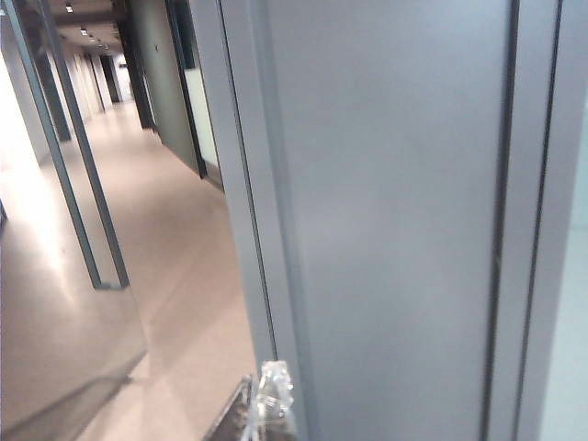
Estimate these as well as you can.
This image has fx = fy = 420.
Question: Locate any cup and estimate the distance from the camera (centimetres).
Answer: can't see any cup

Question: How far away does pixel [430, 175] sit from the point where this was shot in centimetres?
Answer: 37.8

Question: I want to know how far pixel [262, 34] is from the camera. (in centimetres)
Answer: 35.7

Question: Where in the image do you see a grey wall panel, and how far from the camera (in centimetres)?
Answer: [386, 211], 39.9 cm

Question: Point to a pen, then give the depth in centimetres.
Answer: pen not found

